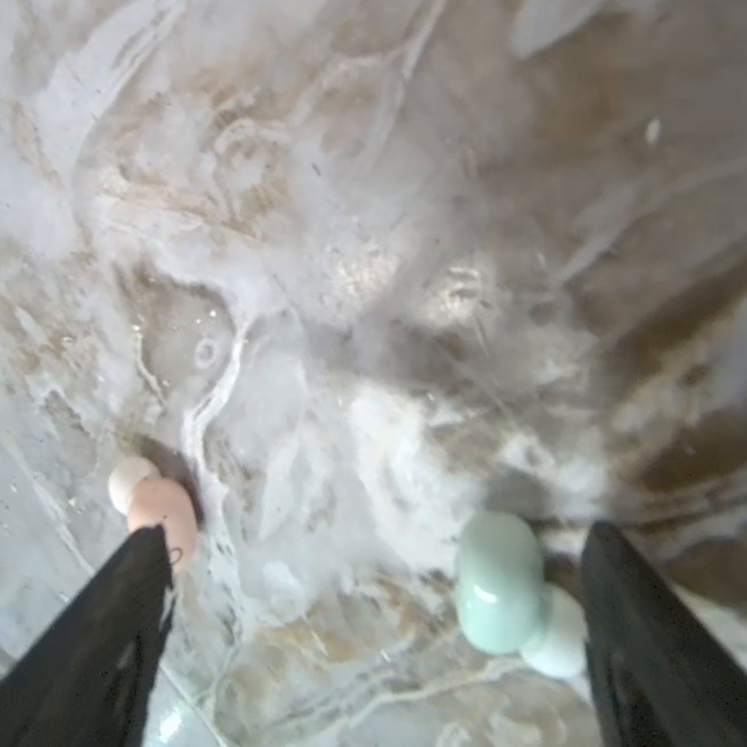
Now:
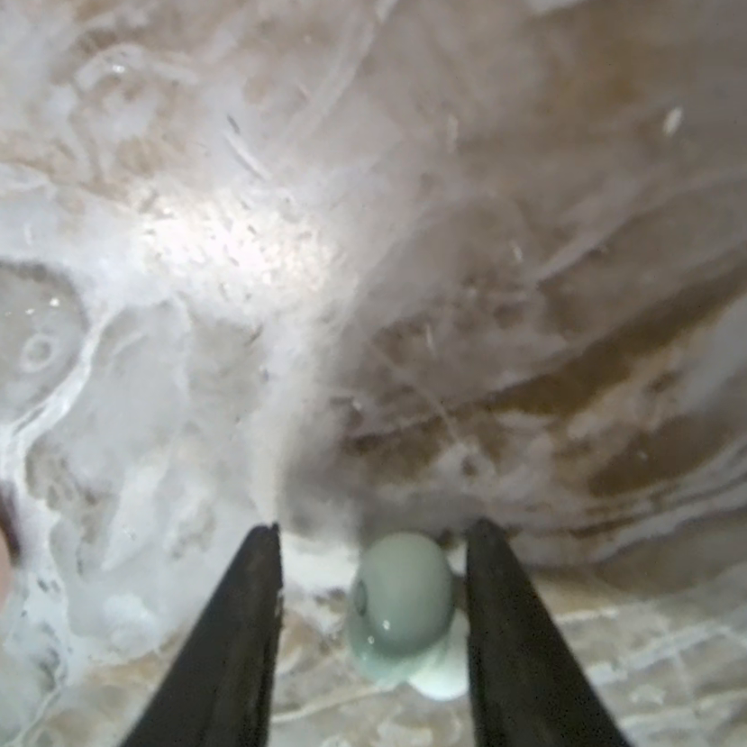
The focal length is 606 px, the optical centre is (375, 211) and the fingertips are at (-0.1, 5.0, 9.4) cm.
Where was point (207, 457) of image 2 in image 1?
[324, 441]
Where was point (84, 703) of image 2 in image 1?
[255, 660]
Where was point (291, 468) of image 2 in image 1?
[387, 453]
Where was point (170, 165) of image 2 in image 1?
[277, 204]
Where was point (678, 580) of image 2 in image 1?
out of view
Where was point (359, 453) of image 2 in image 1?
[438, 441]
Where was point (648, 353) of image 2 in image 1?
[673, 347]
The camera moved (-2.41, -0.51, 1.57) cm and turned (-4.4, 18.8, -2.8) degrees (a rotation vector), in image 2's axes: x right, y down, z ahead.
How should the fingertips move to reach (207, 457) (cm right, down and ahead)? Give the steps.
In image 1: (324, 441)
Lens distortion: small
Corrected for the turn = (324, 441) rotated by (4.4, -18.8, 2.8) degrees = (103, 399)
Disparity in x = 103 - 207 = -104 px
Pixels from centre = 103 - 375 = -272 px
Depth = (focal length * move right - pixels from centre * move ahead) / disparity = (606 * (-2.41) - (-272) * 1.57) / (-104) = (-1460.46 - (-427.04)) / (-104) = -1033.42 / (-104) = 9.9 cm
Right of the camera: about -2.7 cm
Down from the camera: about 3.8 cm
From the fingertips = (right, down, depth) - fingertips = (-2.7, 3.8, 9.9) - (-0.1, 5.0, 9.4) = (-2.6, -1.2, 0.5) cm
If I closed now, would that point be between the fingertips? maybe
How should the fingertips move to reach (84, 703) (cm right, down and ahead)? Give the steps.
In image 1: (255, 660)
Lens distortion: small
Corrected for the turn = (255, 660) rotated by (4.4, -18.8, 2.8) degrees = (15, 633)
Disparity in y = 633 - 703 = -70 px
Pixels from centre = 633 - 211 = 422 px
Depth = (focal length * move down - pixels from centre * move ahead) / disparity = (606 * (-0.51) - 422 * 1.57) / (-70) = (-309.06 - 662.54) / (-70) = -971.6 / (-70) = 13.9 cm
Right of the camera: about -6.7 cm
Down from the camera: about 10.6 cm
From the fingertips = (right, down, depth) - fingertips = (-6.7, 10.6, 13.9) - (-0.1, 5.0, 9.4) = (-6.6, 5.6, 4.5) cm
If I closed now, would that point be between the fingertips? no
